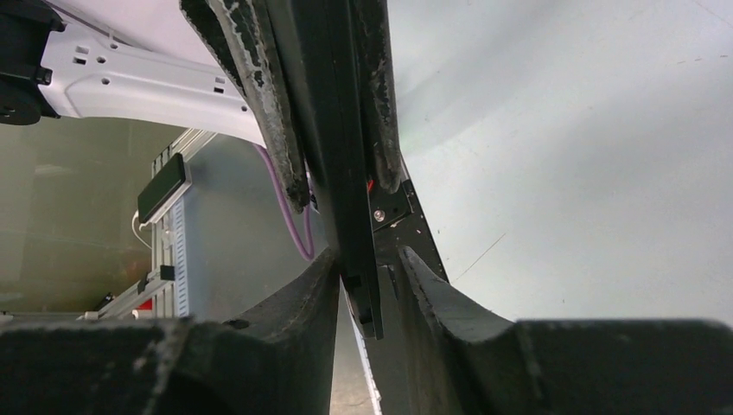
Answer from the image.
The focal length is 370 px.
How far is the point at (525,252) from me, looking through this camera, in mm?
Roughly 353mm.
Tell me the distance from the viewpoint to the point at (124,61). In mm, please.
Roughly 309mm.
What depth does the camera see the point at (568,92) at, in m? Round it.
Roughly 0.37m.
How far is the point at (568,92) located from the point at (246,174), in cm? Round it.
Roughly 50cm.
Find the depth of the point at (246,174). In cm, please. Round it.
Roughly 65cm.
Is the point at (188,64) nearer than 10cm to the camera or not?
No.
